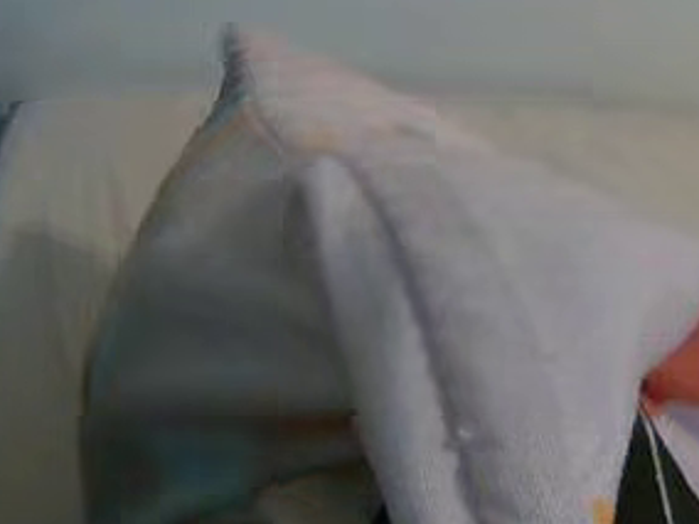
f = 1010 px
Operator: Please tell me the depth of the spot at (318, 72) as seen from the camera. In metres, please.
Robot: 0.160m, roughly.
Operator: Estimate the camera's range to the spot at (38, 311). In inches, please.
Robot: It's roughly 23.7in from the lens.
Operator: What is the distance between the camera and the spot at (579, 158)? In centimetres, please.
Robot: That's 82.5cm.
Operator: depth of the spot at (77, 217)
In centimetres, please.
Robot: 67.2cm or so.
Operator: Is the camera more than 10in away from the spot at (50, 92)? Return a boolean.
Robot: True
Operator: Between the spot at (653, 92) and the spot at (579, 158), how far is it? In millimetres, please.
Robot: About 141mm.
